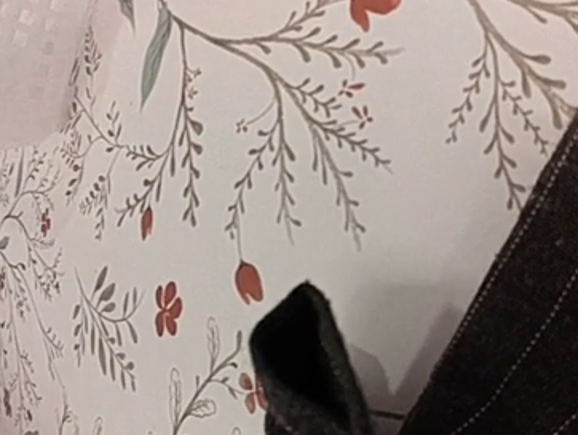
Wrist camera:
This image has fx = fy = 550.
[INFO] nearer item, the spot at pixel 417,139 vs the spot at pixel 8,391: The spot at pixel 417,139.
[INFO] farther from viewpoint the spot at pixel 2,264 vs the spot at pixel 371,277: The spot at pixel 2,264.
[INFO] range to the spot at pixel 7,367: 29.4 cm.
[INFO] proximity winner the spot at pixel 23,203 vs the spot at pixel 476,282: The spot at pixel 476,282.
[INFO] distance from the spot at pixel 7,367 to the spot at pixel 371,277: 27.7 cm.
